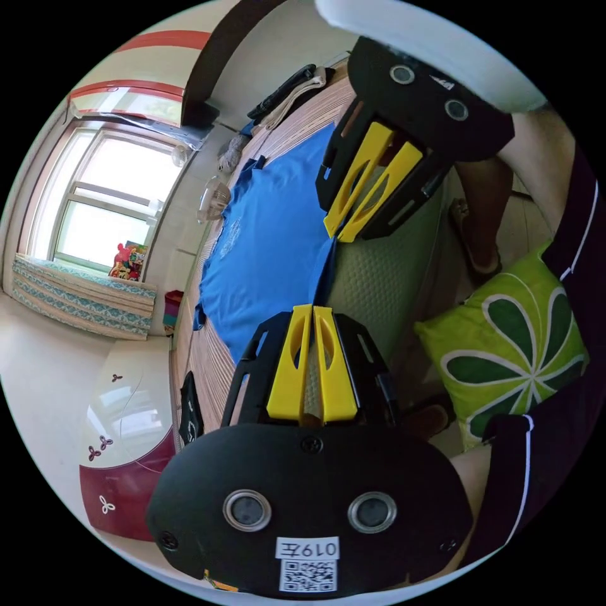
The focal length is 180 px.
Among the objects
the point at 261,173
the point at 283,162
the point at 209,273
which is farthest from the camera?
the point at 209,273

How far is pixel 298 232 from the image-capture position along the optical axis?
14.81 inches

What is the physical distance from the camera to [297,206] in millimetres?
397

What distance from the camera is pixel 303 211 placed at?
1.231 ft

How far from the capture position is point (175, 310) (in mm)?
2572

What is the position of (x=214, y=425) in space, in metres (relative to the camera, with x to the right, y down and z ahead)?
(-0.366, 0.465, 0.559)

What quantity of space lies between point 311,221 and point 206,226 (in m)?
2.899

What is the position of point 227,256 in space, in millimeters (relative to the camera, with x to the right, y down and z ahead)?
(-347, -229, 719)

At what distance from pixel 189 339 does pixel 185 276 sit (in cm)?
177.2

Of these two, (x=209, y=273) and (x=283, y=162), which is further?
(x=209, y=273)

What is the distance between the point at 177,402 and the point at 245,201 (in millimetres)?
1879

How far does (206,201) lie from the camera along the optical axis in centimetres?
125.8

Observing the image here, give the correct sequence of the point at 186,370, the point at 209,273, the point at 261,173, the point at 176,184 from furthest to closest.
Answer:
the point at 176,184
the point at 186,370
the point at 209,273
the point at 261,173

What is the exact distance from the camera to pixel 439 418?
0.548 meters

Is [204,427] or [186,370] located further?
[186,370]

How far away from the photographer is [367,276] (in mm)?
292

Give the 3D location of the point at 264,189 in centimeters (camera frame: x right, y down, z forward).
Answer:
(-16.5, -46.6, 59.2)

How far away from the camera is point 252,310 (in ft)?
1.473

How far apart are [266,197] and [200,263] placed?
146.4 centimetres

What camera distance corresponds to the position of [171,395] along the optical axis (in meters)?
1.423

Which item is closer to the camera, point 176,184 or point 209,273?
point 209,273

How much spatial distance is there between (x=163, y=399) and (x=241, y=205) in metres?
2.008

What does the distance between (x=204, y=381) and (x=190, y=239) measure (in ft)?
8.471
